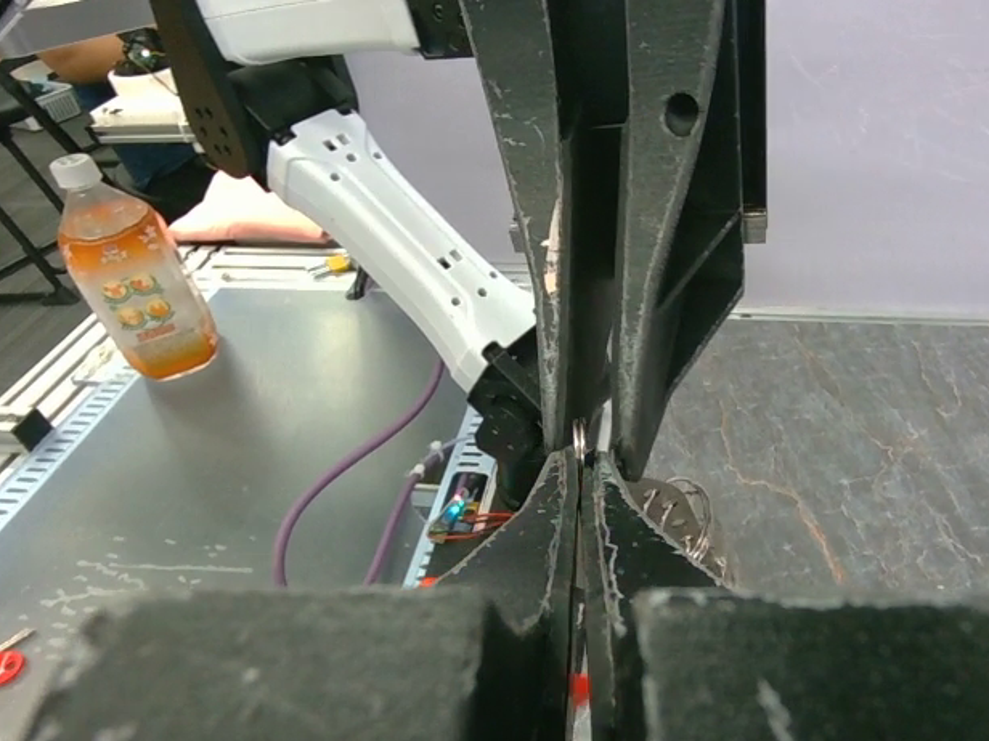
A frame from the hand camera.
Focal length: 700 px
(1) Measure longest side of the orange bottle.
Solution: 20.1 centimeters
